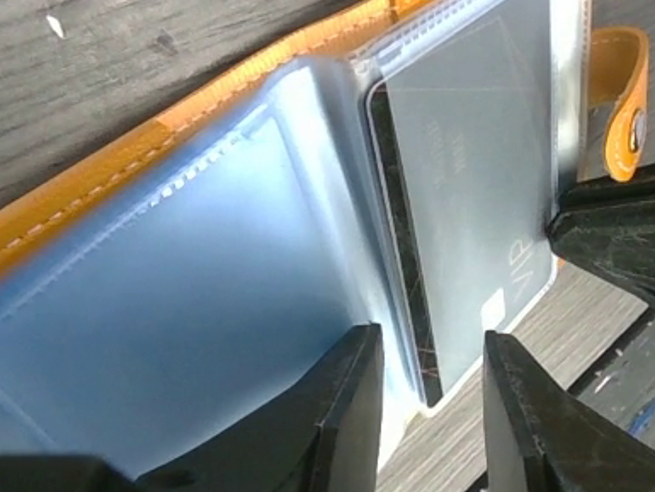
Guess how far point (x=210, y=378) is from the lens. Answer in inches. Approximately 5.1 in
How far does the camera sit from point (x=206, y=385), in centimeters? Approximately 12.9 cm
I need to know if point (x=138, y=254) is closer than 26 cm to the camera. Yes
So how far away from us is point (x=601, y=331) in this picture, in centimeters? Approximately 25.6 cm
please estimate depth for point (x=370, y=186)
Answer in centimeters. Approximately 13.3 cm
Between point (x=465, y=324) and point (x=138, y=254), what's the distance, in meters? Approximately 0.084 m
